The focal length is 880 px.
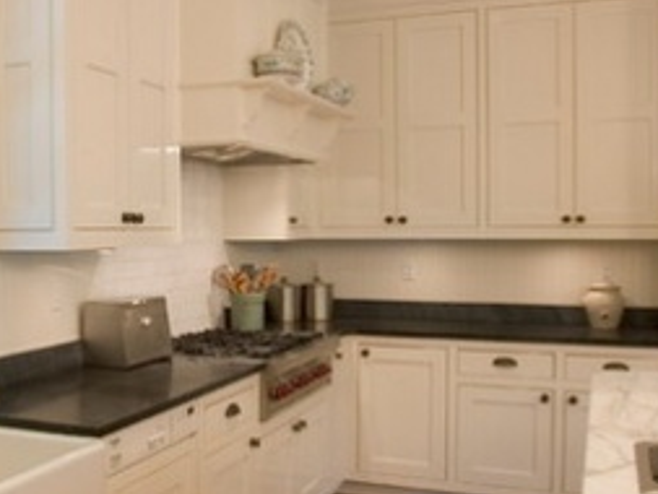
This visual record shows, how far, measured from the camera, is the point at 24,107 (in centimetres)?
267

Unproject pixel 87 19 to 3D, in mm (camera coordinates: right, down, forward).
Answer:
(-773, -729, 2735)

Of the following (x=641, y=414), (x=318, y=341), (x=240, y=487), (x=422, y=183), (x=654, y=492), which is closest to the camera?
(x=654, y=492)

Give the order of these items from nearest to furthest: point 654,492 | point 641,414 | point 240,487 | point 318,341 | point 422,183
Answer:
point 654,492 < point 641,414 < point 240,487 < point 318,341 < point 422,183

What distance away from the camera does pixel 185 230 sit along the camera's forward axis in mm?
4147

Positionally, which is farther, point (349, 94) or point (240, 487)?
point (349, 94)

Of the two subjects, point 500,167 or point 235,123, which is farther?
point 500,167

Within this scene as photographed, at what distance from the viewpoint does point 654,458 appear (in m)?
1.93

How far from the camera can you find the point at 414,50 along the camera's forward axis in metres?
4.81

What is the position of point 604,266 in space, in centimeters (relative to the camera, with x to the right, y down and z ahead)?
(139, 10, 487)

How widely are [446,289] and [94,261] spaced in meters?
2.32

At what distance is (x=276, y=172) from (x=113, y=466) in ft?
7.71

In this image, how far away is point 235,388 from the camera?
10.4ft

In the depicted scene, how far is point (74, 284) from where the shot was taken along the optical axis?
3199mm

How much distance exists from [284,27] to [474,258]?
72.1 inches

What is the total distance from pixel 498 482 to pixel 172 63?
260 cm

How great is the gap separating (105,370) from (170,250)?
947 mm

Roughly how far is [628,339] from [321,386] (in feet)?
4.72

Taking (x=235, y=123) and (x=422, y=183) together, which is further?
(x=422, y=183)

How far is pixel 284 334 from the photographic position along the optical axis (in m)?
4.16

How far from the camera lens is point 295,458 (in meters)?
3.84

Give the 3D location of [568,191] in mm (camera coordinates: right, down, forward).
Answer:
(1153, -277, 4620)

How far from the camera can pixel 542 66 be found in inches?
183
